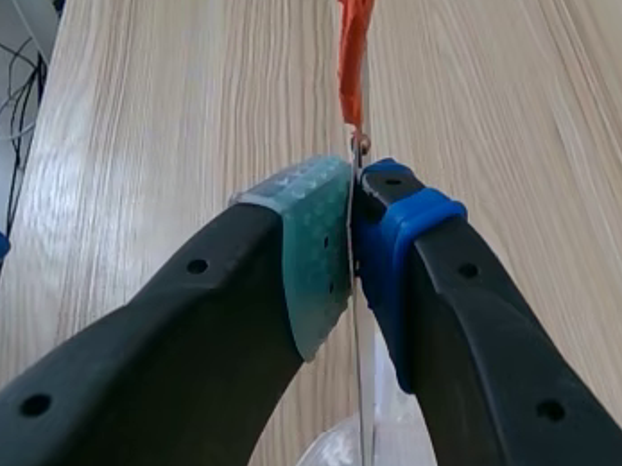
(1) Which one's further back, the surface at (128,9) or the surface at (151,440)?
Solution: the surface at (128,9)
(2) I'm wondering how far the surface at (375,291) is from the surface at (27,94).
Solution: 155.6 centimeters
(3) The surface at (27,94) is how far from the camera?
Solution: 152.2 centimeters
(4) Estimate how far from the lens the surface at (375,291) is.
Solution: 11.3 centimeters
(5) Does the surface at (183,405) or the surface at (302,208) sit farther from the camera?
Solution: the surface at (302,208)
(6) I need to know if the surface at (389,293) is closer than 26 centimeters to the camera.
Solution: yes
